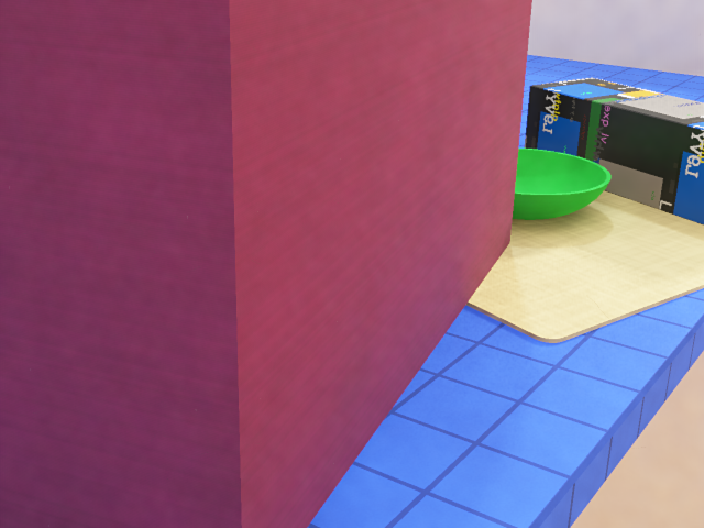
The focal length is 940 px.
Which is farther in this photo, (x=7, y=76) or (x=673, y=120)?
(x=673, y=120)

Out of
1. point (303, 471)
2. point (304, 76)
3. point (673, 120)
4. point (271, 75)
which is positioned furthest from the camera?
point (673, 120)

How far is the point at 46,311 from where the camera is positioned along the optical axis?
0.29 m

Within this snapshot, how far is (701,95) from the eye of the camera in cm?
112.8

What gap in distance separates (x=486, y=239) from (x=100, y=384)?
1.038 ft

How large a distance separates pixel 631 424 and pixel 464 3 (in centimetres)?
21.2

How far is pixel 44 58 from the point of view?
260mm

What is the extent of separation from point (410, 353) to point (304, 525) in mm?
122

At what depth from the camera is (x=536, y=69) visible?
126.0 centimetres

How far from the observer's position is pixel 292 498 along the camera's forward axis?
32.9 centimetres

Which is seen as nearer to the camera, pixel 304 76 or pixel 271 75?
pixel 271 75

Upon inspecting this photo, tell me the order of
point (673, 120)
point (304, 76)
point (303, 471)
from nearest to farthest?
point (304, 76) → point (303, 471) → point (673, 120)

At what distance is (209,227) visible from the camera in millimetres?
259

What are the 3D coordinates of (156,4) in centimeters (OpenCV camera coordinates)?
(-5.0, -6.6, 24.1)

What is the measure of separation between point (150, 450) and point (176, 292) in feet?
0.19

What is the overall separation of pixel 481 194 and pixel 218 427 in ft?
0.94

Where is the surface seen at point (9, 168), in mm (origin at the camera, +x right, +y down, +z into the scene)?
(-101, -28, 278)

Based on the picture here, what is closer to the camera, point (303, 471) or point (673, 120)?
point (303, 471)

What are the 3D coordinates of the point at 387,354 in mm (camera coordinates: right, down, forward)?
(16, 39, 409)

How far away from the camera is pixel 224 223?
25.6cm

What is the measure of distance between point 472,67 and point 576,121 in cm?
31.7

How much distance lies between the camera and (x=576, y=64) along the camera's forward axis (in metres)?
1.31

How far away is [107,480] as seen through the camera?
308 mm
